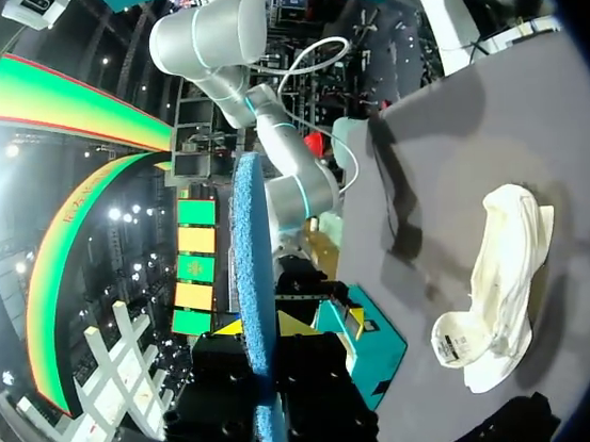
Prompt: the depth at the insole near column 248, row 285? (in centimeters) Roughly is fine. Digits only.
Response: 7

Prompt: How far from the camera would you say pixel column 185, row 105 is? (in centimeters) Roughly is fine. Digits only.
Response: 202

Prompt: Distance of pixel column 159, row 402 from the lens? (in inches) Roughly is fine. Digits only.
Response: 139

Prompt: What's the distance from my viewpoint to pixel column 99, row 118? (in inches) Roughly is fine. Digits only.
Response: 117

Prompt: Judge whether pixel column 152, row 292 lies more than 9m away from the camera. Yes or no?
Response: no

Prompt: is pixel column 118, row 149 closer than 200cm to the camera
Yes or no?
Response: no

